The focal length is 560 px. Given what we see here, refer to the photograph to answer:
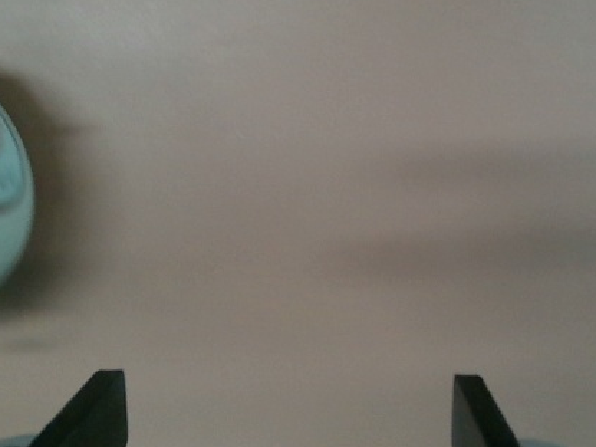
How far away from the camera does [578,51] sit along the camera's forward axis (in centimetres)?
46.3

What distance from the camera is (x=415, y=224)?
513 mm

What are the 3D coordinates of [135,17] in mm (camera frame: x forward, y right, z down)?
(484, -142, -181)

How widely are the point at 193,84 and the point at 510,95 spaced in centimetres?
28.3

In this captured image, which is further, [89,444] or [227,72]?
[227,72]

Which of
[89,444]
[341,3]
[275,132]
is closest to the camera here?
[89,444]

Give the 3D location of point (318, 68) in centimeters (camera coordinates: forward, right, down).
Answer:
(48.3, 1.8, -13.7)

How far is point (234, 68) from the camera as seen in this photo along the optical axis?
19.25 inches

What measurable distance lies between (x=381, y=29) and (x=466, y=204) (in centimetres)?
17.6

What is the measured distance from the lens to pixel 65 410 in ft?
0.44

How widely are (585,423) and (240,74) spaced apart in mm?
479

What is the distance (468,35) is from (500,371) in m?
0.32

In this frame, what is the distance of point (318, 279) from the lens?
1.749ft

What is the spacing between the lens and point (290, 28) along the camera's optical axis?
1.563 feet

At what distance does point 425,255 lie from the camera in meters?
0.52

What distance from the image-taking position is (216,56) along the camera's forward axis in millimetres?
487

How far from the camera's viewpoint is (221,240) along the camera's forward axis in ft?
1.74

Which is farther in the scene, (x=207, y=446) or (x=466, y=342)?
(x=207, y=446)

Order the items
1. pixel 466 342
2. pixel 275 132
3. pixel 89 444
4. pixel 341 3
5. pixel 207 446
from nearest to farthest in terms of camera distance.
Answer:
1. pixel 89 444
2. pixel 341 3
3. pixel 275 132
4. pixel 466 342
5. pixel 207 446

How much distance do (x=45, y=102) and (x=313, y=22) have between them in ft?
0.83

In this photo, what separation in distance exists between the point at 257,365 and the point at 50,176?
0.27 m

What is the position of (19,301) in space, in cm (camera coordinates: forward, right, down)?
(56.0, -27.0, 7.4)

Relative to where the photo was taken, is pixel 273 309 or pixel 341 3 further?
pixel 273 309
